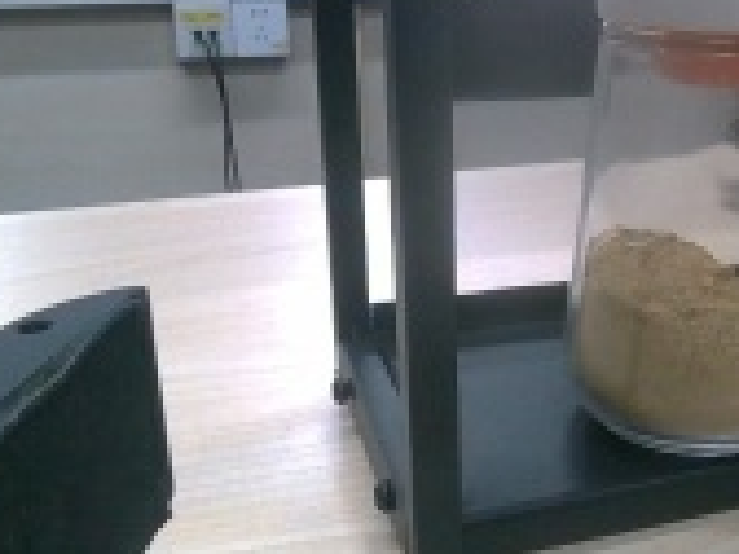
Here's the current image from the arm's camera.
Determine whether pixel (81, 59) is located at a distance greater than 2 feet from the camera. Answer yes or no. Yes.
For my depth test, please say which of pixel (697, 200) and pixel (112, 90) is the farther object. Pixel (112, 90).
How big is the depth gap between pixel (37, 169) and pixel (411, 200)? 4.4 feet.
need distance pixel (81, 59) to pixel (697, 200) 4.6 feet.
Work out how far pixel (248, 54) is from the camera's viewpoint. 5.0 feet.
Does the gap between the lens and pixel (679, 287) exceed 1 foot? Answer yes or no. No.
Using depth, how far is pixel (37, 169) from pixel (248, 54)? 1.2 feet.
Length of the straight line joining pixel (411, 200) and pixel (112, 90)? 4.7 feet.
